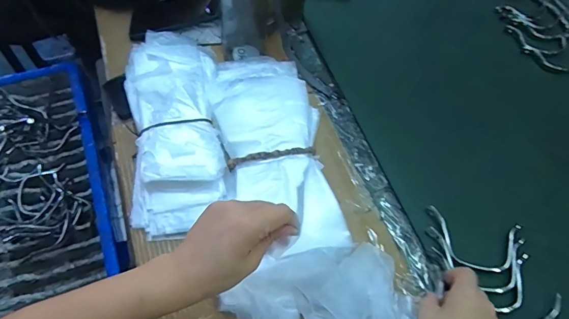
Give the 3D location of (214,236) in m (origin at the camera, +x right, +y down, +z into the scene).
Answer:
(-0.060, 0.067, 0.337)

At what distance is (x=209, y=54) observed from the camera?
2.080 ft

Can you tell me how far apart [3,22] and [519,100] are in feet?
3.935

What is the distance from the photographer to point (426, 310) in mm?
436

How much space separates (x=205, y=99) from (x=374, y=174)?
0.268 m

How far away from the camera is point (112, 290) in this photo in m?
0.337

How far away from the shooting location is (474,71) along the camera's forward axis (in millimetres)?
686

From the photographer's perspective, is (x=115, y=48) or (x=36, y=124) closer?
(x=115, y=48)

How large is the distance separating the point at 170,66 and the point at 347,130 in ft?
0.908

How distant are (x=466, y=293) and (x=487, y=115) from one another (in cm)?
35.6

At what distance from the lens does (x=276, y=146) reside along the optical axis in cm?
52.2

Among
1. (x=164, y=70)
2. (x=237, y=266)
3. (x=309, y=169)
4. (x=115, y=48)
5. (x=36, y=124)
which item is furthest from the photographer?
(x=36, y=124)

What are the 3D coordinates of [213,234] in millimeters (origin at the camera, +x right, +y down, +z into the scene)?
(-61, 65, 338)

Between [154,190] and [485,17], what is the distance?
2.150ft

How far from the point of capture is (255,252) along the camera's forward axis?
1.181ft

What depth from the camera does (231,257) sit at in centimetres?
34.1

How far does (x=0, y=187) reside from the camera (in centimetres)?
74.2

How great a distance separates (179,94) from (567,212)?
23.06 inches

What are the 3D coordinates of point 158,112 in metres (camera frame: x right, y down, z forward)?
(-0.179, -0.067, 0.556)

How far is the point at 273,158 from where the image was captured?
20.23 inches

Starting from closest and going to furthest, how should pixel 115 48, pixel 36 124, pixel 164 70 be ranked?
pixel 164 70, pixel 115 48, pixel 36 124

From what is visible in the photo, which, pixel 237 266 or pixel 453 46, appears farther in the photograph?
pixel 453 46

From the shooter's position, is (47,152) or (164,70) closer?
(164,70)
